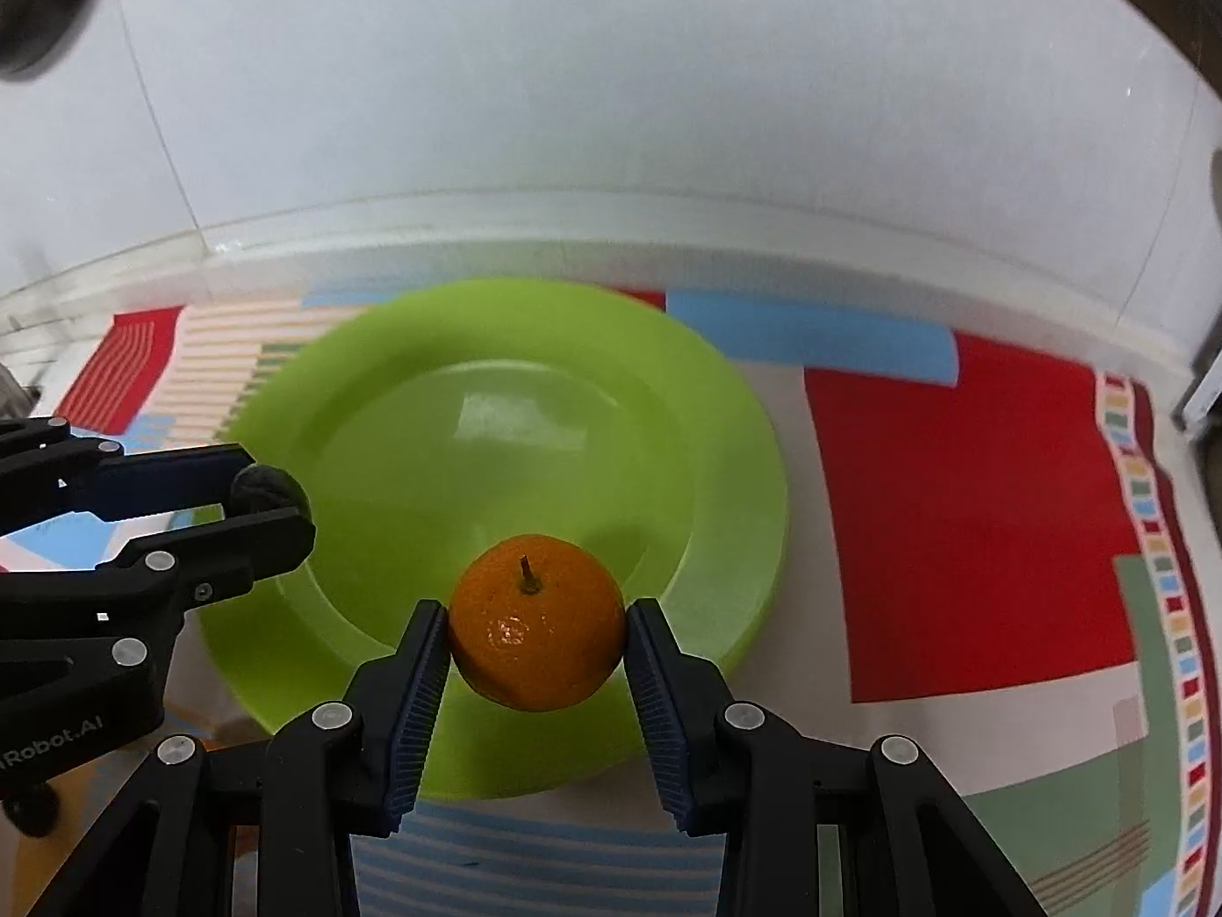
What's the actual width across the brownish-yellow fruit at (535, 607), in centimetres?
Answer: It measures about 3.7 centimetres.
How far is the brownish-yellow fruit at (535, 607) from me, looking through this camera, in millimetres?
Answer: It's 105 millimetres away.
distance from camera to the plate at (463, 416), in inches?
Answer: About 8.4 inches.
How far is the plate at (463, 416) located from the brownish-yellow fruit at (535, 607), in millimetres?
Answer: The distance is about 123 millimetres.
